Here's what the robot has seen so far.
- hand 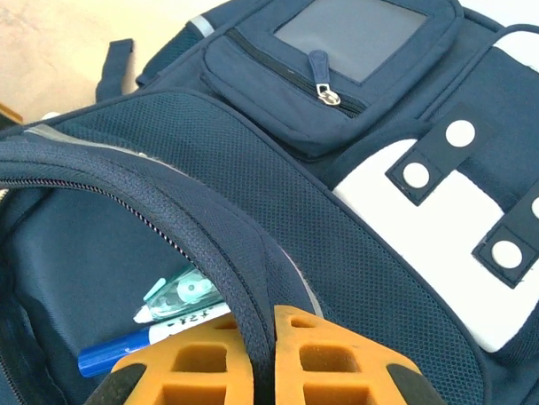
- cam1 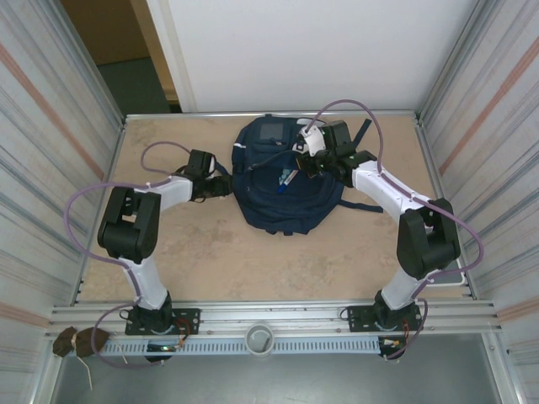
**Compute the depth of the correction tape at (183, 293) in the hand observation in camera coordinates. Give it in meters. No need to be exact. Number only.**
0.17

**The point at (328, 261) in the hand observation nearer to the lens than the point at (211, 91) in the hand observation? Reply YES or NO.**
YES.

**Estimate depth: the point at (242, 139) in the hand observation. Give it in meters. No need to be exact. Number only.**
0.19

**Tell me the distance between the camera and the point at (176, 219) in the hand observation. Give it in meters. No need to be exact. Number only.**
0.07

